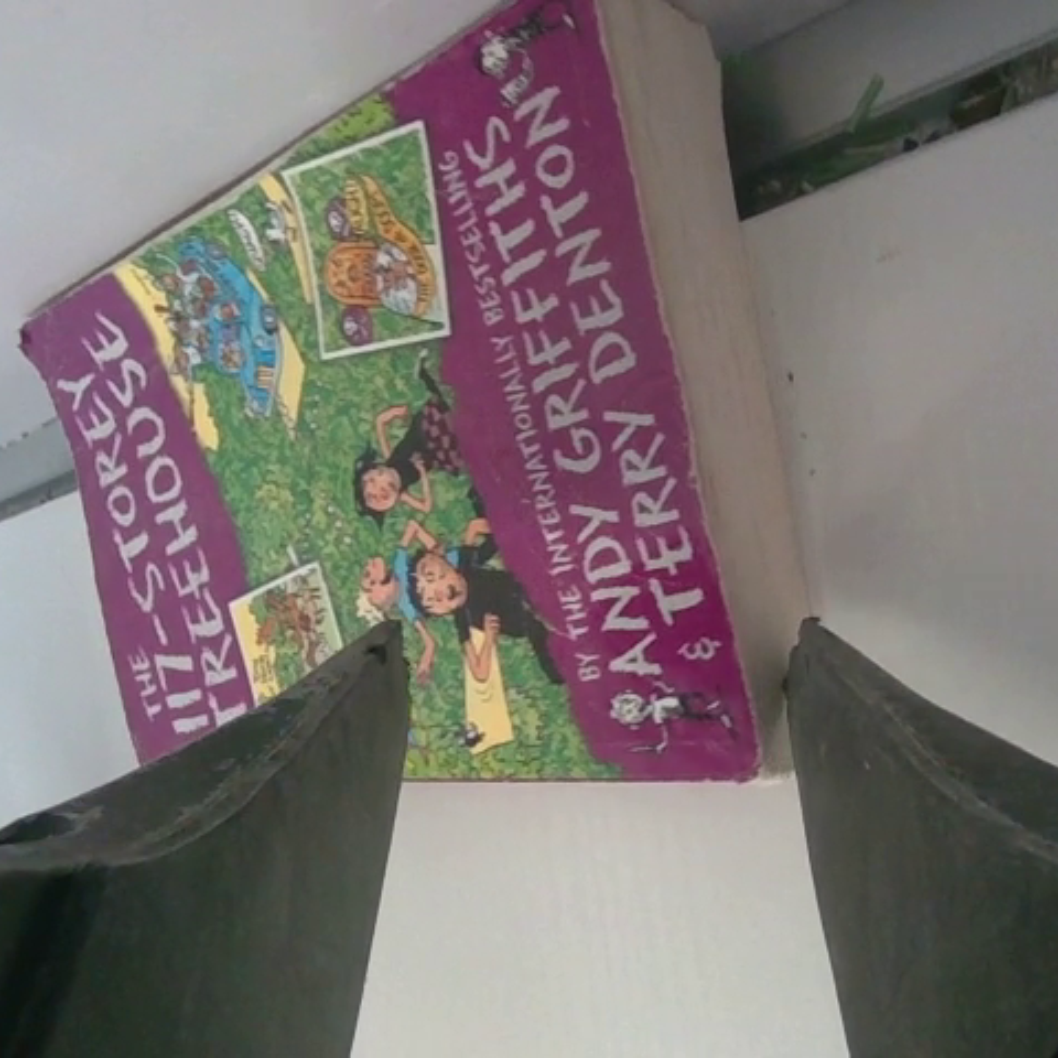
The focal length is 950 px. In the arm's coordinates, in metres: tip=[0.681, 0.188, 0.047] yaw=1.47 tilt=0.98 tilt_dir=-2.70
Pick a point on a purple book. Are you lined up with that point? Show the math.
Purple book: at (364, 373)
Where the gripper would land, going straight down: (617, 632)
Gap right in the picture ~ -0.060 m
Gap up in the picture ~ 0.043 m
Picture right, in the arm's axes = (cos(yaw), sin(yaw)) = (cos(1.47), sin(1.47)) = (0.101, 0.995)
Picture up, in the arm's axes = (-sin(yaw), cos(yaw)) = (-0.995, 0.101)
Move = gap right * picture right + gap up * picture up = -0.060 * (0.101, 0.995) + 0.043 * (-0.995, 0.101) = (-0.049, -0.055) m
New position = tip + move = (0.681, 0.188) + (-0.049, -0.055) = (0.632, 0.133) m
Distance to move = sqrt((-0.049)**2 + (-0.055)**2) = 0.074 m
Lined up (within 0.02 m)? 0.074 >= 0.02, so no
